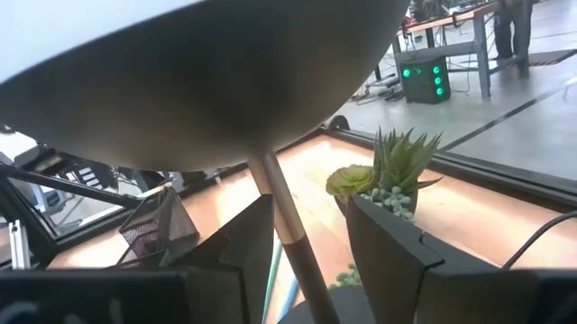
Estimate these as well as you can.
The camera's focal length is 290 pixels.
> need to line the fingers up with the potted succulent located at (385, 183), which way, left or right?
right
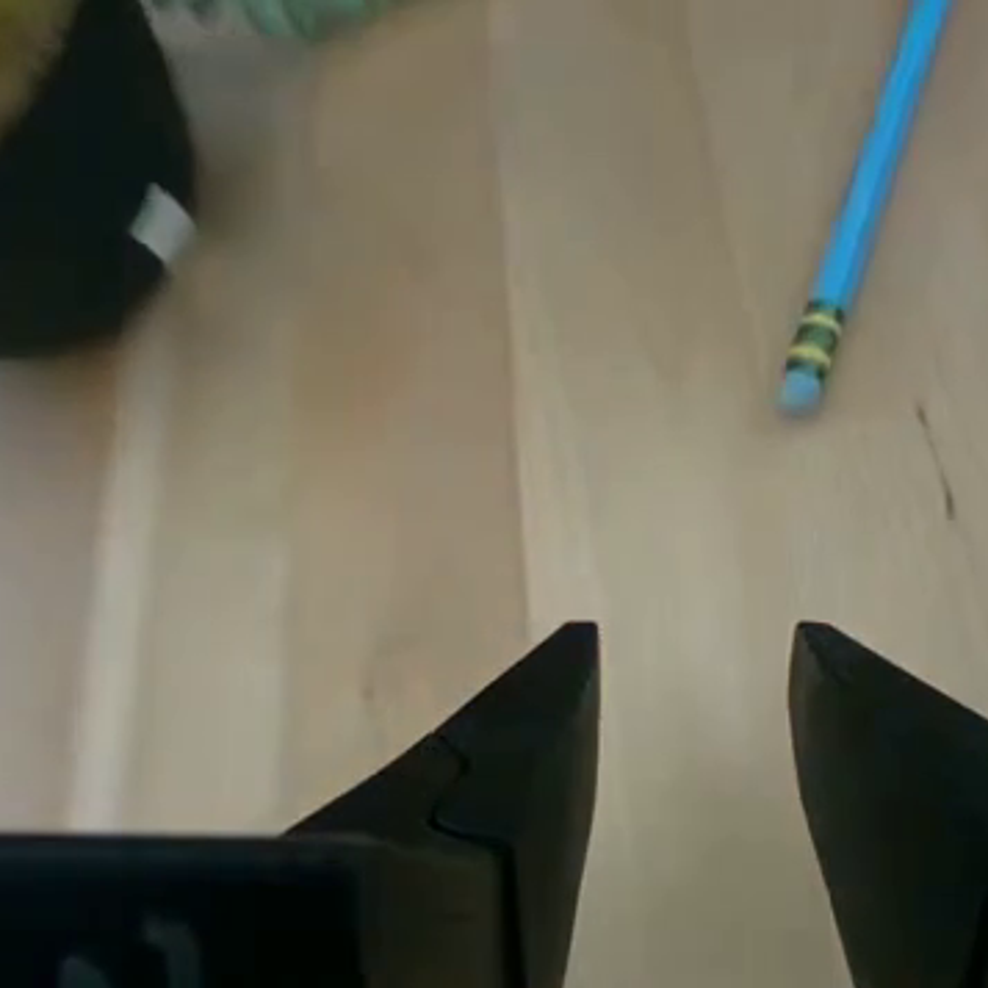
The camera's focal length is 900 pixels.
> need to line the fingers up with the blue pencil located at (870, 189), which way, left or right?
right
